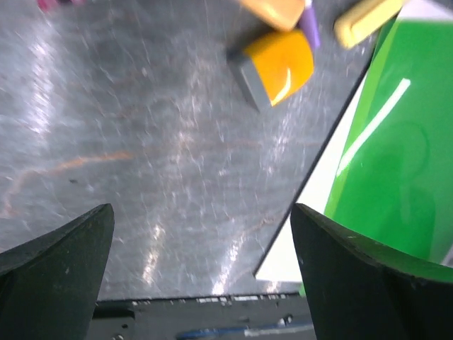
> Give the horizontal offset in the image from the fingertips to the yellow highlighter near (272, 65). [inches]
1.9 in to the right
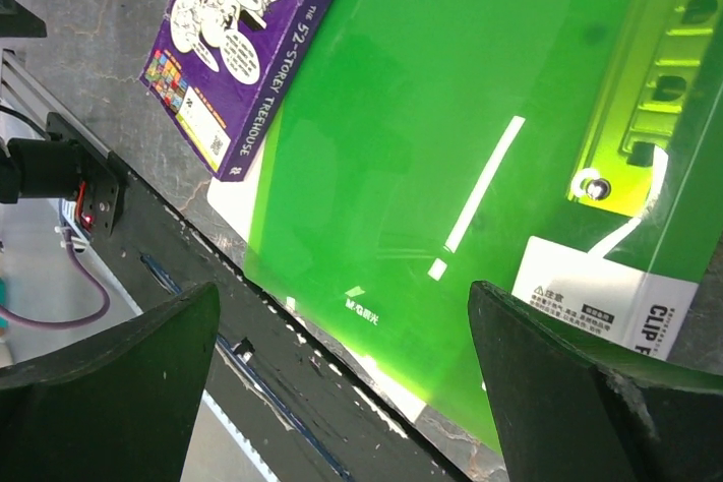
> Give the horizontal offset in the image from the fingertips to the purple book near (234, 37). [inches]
2.8 in to the left
